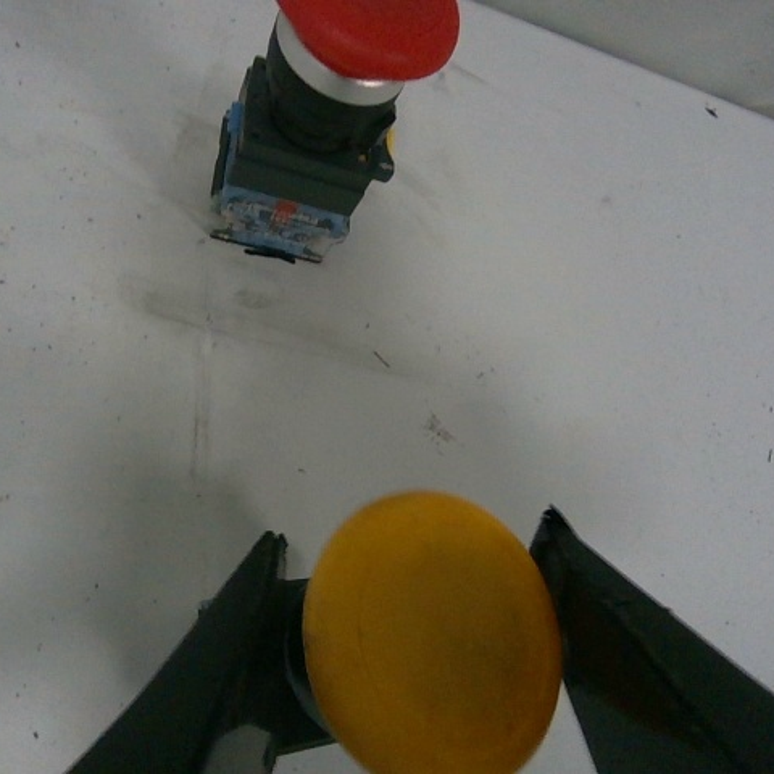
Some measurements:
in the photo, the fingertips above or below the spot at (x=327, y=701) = Above
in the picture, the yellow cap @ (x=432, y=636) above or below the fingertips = Below
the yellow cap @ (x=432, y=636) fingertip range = 2.5cm
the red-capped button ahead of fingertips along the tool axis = 5.6cm
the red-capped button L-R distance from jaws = Left 0.2cm
